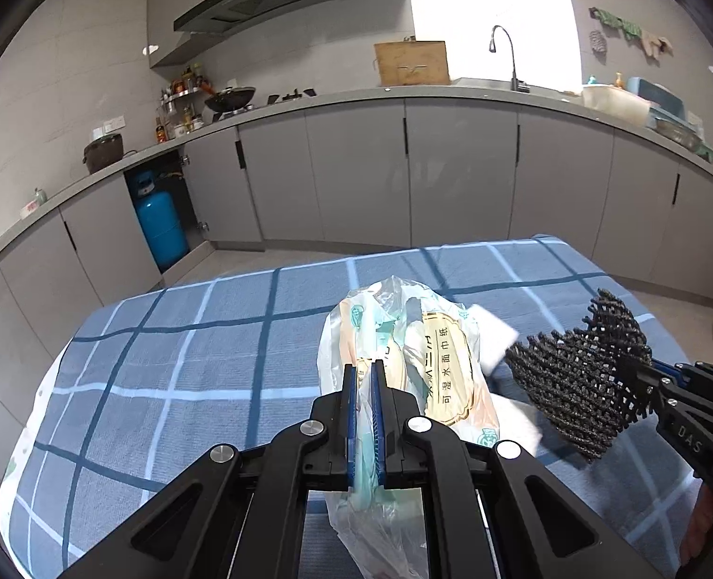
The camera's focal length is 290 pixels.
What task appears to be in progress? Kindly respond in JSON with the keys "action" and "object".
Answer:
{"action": "grasping or handling with a gripper", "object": "printed translucent plastic package"}
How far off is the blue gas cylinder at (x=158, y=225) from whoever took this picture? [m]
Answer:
1.374 m.
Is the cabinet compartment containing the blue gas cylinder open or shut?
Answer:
The compartment is open.
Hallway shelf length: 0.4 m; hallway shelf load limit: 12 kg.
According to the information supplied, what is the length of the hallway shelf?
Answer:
0.4 m
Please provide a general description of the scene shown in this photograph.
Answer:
The photograph shows a kitchen with a long run of grey cabinets beneath a countertop that holds cookware and other household items. In the foreground, a black gripper is positioned at a printed, translucent plastic package on a table covered with a blue checked cloth. A dark, knobbly textured object and part of a second black device are visible at the right.
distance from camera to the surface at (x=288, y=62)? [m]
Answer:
1.359 m.
